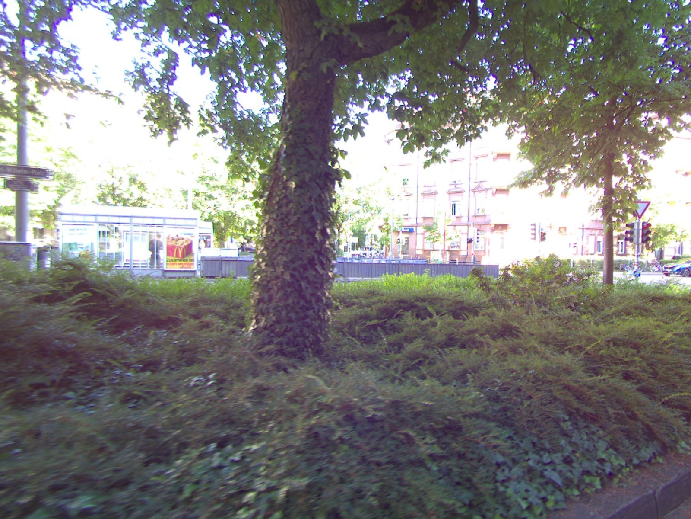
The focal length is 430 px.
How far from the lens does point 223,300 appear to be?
614 centimetres

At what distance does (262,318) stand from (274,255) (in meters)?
0.55

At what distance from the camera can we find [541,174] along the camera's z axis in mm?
13053

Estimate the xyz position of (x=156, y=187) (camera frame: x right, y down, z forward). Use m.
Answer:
(-15.31, -5.59, 35.15)

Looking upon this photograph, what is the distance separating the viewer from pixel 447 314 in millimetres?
6117

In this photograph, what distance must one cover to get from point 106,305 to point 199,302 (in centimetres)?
109

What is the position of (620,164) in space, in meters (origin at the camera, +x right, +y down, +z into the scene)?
(7.45, -2.46, 11.24)

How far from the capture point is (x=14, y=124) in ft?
31.8

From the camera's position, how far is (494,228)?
46.0 m

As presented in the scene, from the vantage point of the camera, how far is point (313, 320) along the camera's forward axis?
13.4 ft

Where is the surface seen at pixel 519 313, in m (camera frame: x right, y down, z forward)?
(2.26, 0.67, 5.42)

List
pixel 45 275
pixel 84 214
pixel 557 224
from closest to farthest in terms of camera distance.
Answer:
1. pixel 45 275
2. pixel 84 214
3. pixel 557 224

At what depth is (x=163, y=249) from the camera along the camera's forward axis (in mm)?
18753

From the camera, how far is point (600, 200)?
10296mm

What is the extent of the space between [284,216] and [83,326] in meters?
2.50

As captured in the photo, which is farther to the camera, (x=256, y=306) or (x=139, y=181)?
(x=139, y=181)

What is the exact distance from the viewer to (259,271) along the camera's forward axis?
12.8ft

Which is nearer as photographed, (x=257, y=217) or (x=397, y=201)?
(x=257, y=217)

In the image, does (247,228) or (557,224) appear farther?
(557,224)

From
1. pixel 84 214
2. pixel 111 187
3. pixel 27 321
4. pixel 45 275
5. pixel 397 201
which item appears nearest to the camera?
pixel 27 321

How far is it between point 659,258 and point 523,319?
5101 cm

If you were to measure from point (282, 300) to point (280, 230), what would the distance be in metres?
0.61

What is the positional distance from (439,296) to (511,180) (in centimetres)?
786
